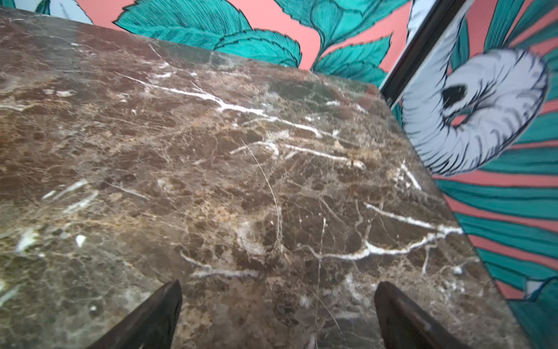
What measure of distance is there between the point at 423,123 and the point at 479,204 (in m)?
0.160

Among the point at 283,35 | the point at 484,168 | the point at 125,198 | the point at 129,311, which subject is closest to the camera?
the point at 129,311

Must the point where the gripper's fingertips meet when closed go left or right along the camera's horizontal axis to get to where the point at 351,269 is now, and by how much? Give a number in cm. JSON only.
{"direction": "right", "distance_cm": 6.4}

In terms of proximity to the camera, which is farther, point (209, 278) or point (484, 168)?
point (484, 168)

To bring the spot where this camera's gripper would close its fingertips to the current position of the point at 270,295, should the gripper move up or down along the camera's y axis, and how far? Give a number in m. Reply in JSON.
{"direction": "down", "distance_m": 0.030}

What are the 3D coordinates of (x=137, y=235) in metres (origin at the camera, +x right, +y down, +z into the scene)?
(-0.105, 0.041, 0.148)

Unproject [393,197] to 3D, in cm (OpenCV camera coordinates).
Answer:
(13.2, 2.1, 22.4)

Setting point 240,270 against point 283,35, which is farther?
point 283,35

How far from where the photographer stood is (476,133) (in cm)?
28.0

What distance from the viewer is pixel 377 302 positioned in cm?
9.0

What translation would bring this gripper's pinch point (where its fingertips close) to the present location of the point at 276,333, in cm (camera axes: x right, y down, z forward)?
(0.0, 4.6, 3.6)

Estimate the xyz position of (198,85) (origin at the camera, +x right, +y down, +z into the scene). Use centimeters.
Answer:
(-10.9, -12.0, 27.1)

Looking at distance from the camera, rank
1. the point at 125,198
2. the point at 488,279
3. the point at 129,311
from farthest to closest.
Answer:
1. the point at 488,279
2. the point at 125,198
3. the point at 129,311

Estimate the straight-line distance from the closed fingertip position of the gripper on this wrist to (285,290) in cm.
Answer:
6.0

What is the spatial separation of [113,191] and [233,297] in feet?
0.421

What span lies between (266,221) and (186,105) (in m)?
0.174

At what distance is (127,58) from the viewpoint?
0.276 metres

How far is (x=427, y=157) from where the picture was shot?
348 mm

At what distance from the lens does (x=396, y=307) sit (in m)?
0.076

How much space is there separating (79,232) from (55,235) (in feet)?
0.044

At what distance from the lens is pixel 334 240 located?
0.178m

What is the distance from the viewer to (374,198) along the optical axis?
0.714ft

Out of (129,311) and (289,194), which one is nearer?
(129,311)

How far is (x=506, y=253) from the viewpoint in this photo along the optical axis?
0.763ft

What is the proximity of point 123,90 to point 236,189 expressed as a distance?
191mm

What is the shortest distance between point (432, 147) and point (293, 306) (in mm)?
353

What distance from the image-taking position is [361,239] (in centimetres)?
18.4
